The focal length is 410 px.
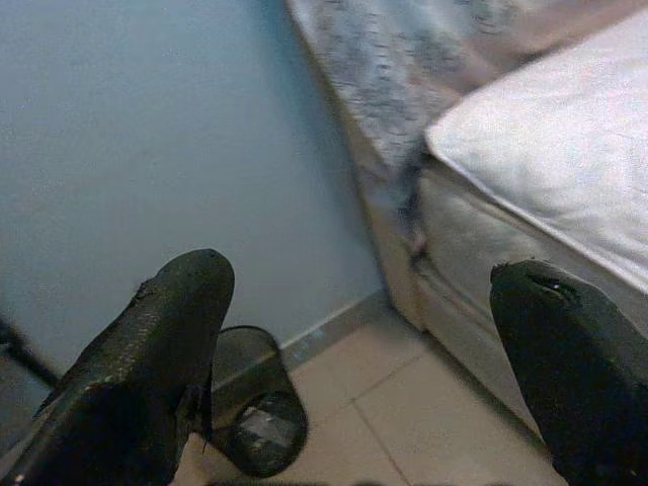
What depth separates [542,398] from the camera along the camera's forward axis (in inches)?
3.13

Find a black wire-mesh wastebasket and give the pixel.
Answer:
(258,415)

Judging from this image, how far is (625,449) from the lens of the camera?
61mm

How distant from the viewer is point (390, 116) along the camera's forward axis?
61.0 centimetres

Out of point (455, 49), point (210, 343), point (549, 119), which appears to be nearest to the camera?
point (210, 343)

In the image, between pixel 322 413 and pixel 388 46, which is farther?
pixel 322 413

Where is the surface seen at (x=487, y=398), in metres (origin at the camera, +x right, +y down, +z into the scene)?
(0.328, 0.319, 0.838)

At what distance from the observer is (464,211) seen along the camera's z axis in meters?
0.60

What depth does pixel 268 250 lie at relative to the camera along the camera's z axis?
2.787 ft

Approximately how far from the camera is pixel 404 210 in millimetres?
708

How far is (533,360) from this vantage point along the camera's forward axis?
0.08 meters

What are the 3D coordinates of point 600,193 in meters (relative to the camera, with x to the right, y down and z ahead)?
(0.299, -0.053, 0.447)

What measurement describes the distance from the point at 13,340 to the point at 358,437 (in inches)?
26.55

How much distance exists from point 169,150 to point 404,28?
43.4 centimetres

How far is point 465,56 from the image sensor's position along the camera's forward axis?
66.2 cm

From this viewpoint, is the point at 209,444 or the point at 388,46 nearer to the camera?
the point at 388,46

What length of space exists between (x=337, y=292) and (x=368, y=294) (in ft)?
0.26

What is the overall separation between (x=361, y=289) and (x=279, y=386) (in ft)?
0.94
